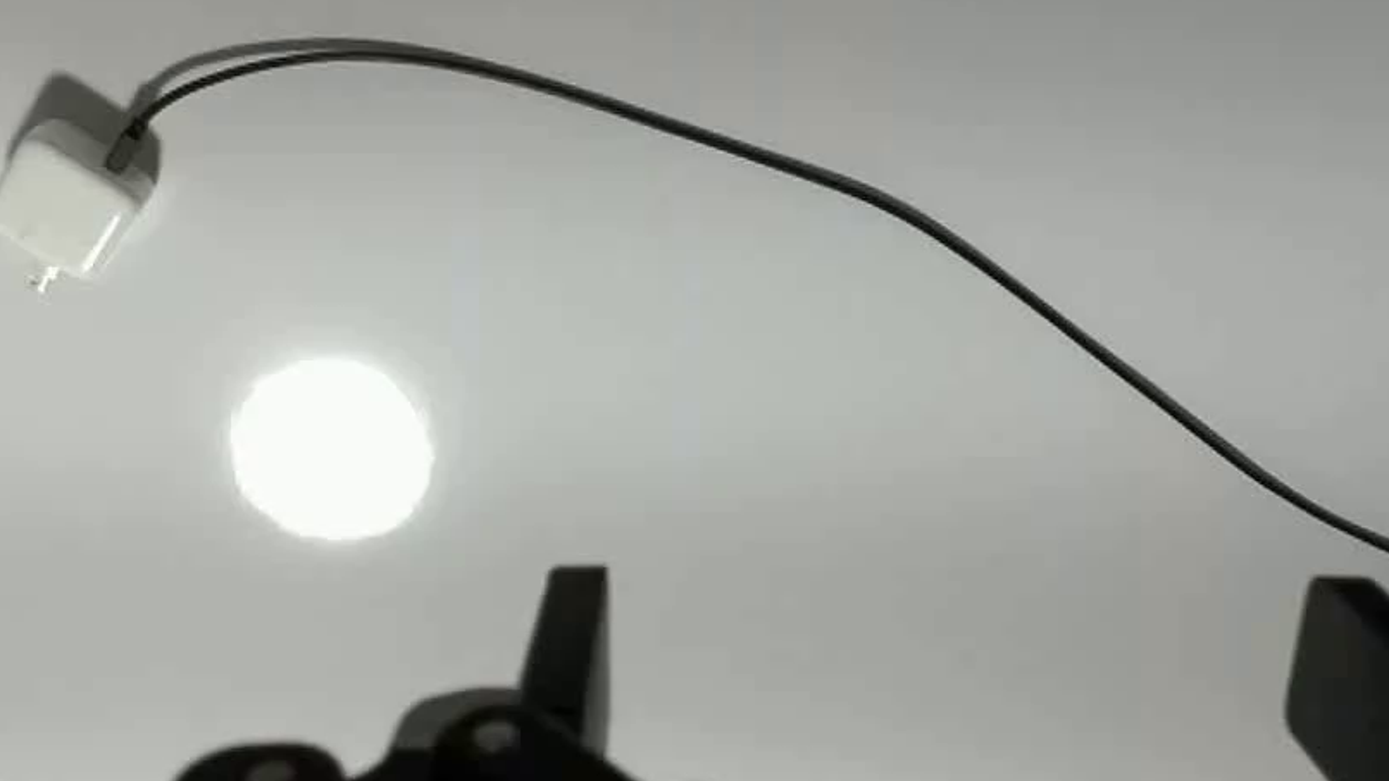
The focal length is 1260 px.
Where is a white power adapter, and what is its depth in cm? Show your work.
Pixel: (64, 206)
Edges: (25, 251), (105, 143)
Size in pixels = √((105 − 25)² + (251 − 143)²) = 134 px
Physical size ≈ 5.2 cm
Distance from the camera = focal length × physical size / size in pixels = 1260 × 5.2 / 134 = 48.9 cm
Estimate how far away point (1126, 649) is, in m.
0.68
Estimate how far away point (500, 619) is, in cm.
62.6
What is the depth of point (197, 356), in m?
0.54
